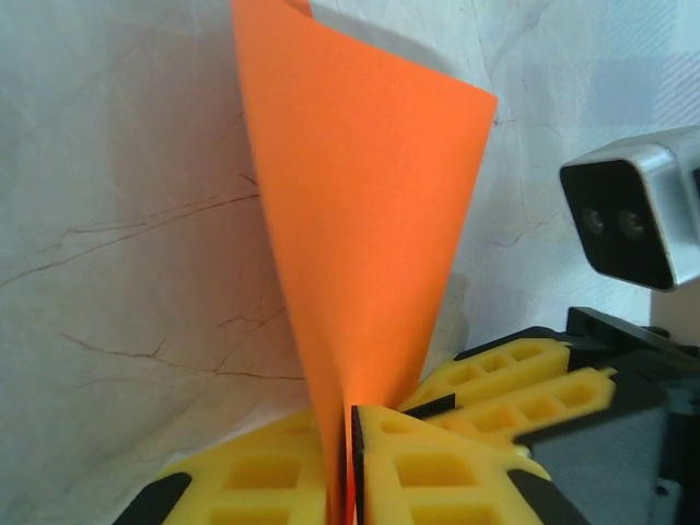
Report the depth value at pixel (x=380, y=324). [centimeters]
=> 12 centimeters
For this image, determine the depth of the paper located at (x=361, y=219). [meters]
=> 0.11 meters
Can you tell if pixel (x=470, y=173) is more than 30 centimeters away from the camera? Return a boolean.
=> False
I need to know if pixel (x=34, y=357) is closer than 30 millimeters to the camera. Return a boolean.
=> False
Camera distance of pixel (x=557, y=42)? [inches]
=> 7 inches
